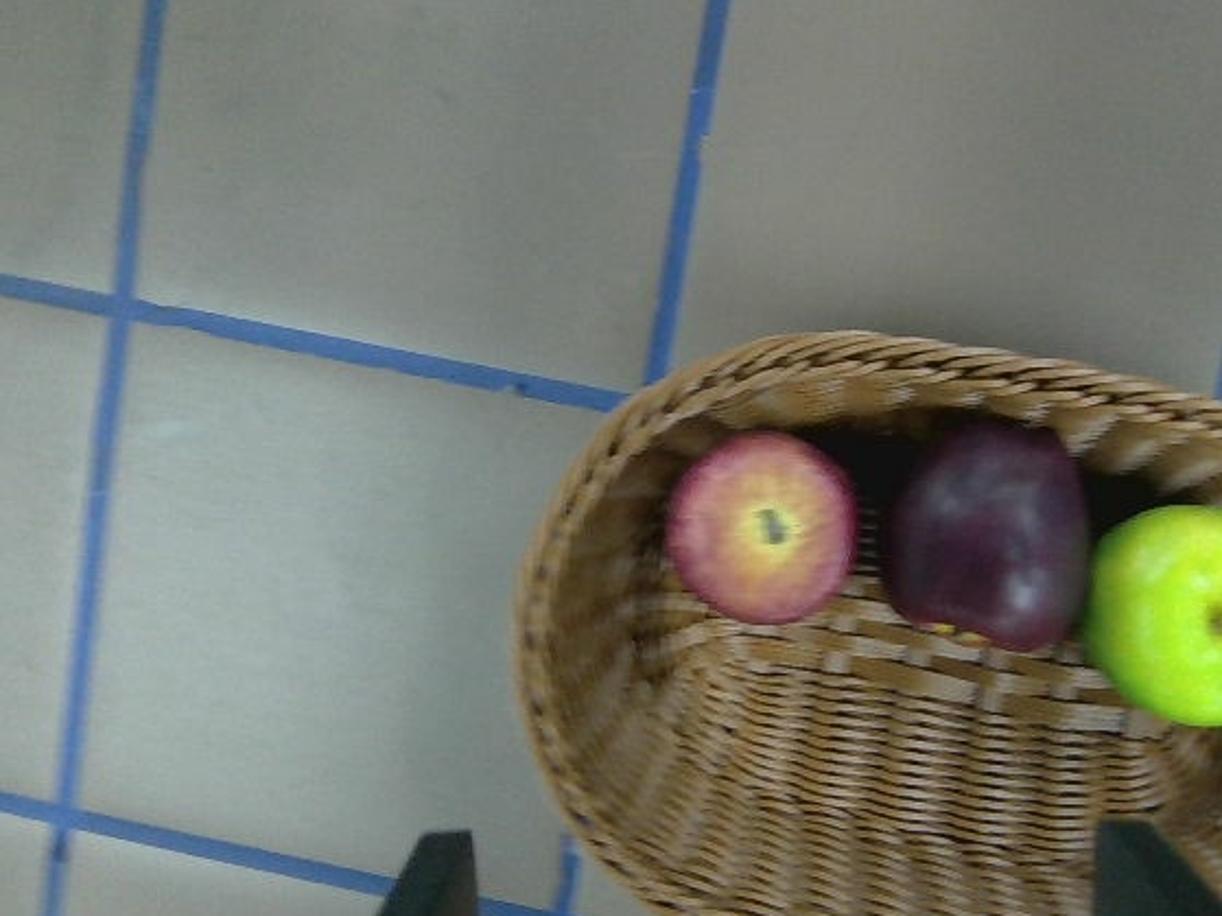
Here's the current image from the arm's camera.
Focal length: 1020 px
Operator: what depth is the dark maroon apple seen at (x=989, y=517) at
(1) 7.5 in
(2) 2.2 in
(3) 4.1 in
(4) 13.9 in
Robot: 4
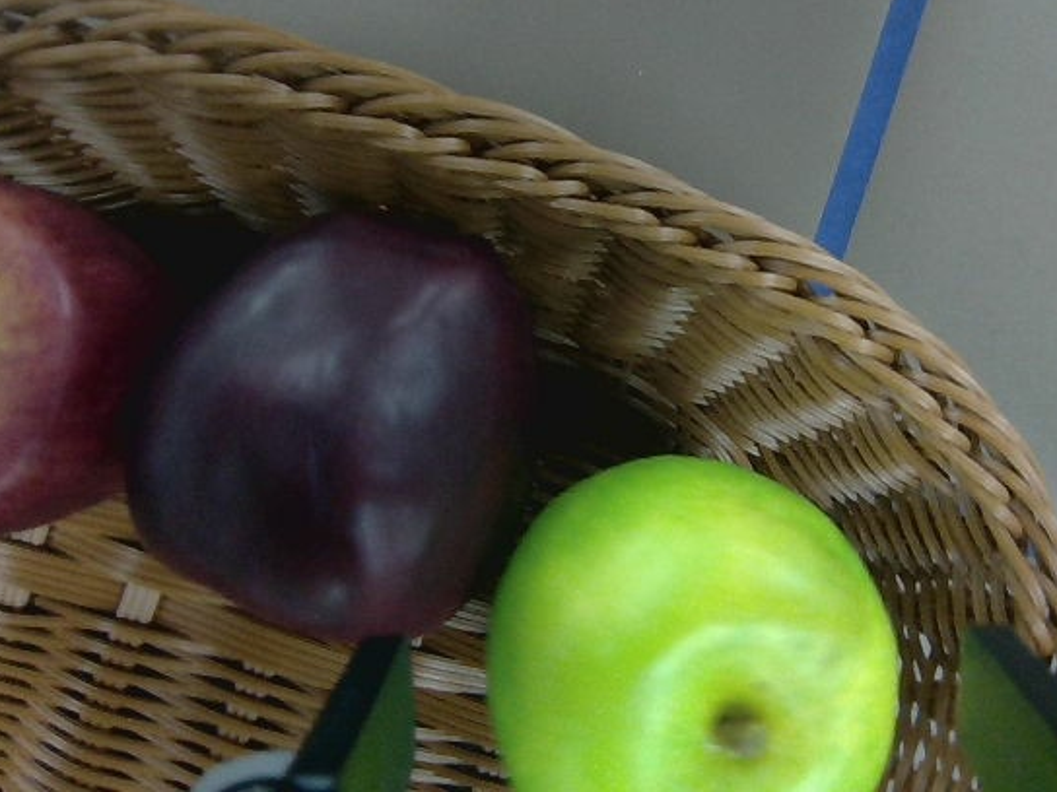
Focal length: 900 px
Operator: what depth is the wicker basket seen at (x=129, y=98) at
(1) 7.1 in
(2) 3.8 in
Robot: 1
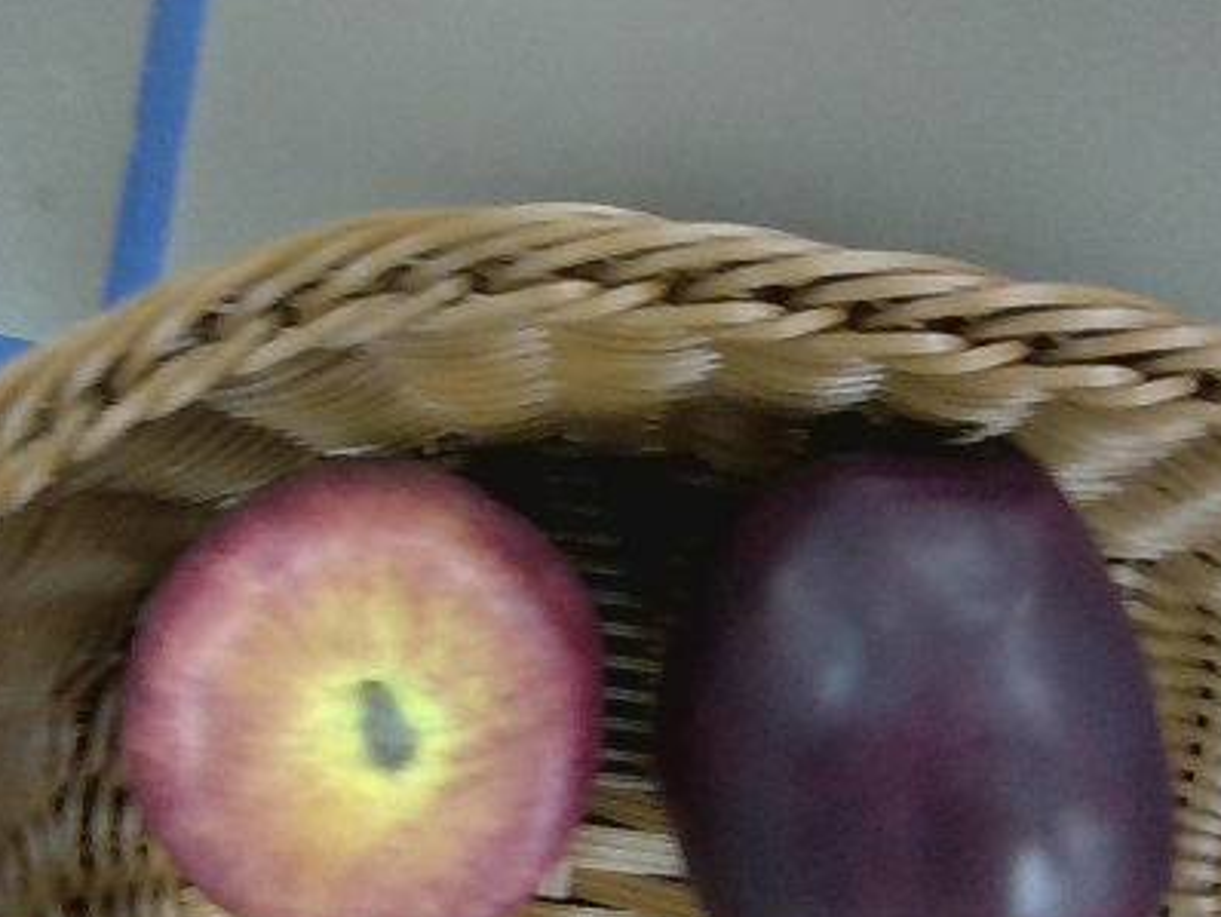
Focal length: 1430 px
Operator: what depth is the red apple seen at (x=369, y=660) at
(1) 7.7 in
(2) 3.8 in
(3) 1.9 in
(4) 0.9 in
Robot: 1
